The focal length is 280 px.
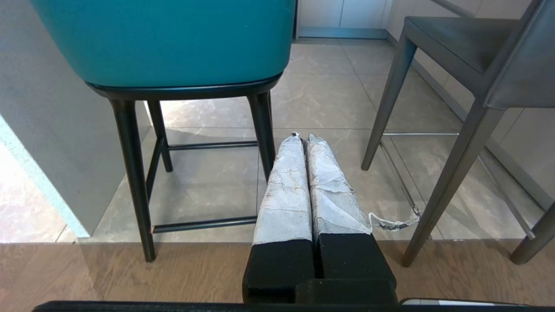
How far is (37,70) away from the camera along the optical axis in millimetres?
664

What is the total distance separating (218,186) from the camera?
1.054 m

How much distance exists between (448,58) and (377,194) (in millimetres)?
561

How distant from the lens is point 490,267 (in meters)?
0.845

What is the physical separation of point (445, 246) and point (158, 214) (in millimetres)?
946

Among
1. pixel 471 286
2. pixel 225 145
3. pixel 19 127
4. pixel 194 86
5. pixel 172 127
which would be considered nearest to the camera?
pixel 194 86

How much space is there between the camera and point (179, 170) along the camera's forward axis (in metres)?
1.110

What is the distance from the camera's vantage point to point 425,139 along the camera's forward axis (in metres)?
1.310

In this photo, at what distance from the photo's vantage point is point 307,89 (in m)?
1.631

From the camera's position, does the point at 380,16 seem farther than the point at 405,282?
Yes

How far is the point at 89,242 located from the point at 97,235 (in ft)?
0.089

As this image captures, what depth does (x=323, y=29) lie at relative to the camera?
2.233 m

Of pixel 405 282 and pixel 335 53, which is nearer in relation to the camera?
pixel 405 282

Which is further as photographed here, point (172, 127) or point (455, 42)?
point (172, 127)

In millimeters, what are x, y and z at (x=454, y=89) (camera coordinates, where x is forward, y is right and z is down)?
(1461, 920, -367)

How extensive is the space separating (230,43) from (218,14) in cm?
4.8

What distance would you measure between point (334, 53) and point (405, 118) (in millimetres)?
852

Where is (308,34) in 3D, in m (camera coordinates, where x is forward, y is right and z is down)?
(2.256, 0.244, -1.006)

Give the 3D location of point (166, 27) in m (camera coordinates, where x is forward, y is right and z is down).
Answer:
(0.394, -0.157, -0.186)

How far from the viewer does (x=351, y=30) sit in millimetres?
2250

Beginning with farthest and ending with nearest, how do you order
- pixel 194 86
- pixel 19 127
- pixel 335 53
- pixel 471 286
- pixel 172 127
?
pixel 335 53 → pixel 172 127 → pixel 471 286 → pixel 19 127 → pixel 194 86

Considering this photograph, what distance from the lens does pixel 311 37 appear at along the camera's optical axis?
89.67 inches

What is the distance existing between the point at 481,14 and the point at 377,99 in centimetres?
57.2
